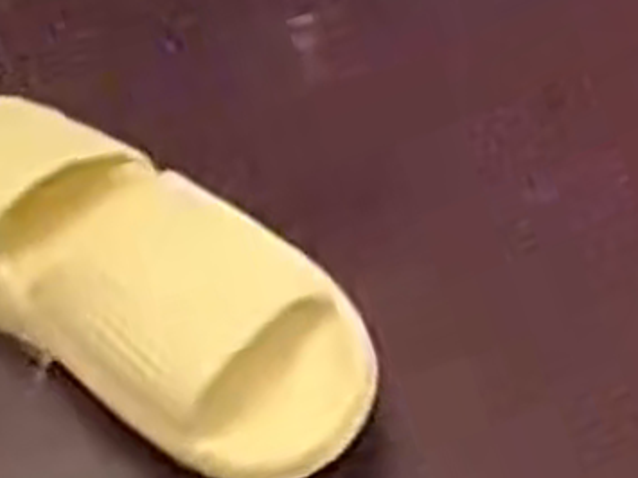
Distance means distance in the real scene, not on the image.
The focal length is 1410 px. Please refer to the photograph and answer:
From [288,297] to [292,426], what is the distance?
0.196ft

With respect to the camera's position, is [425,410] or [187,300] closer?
[187,300]

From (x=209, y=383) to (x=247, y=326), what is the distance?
33 mm

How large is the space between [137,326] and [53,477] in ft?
0.462

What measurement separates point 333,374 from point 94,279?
0.359ft

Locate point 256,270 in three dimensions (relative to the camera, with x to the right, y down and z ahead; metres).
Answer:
(-0.028, 0.014, 0.624)

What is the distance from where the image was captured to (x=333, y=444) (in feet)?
1.948

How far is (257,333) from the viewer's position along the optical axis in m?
0.606

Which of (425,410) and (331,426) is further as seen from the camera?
(425,410)

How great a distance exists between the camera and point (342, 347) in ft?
2.016

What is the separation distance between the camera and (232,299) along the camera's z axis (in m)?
0.611

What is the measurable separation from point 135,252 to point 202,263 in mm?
30

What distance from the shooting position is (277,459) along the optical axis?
587 mm

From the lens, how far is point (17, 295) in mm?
628

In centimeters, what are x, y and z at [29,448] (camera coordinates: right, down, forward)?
(-14.2, 10.3, 69.3)

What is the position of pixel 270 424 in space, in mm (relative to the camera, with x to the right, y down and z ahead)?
(-20, 78, 590)

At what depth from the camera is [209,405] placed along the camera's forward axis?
0.586 meters

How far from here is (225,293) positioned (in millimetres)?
610

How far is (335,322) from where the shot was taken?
0.619m

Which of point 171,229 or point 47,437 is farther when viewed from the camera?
point 47,437

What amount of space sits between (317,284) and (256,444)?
0.269ft
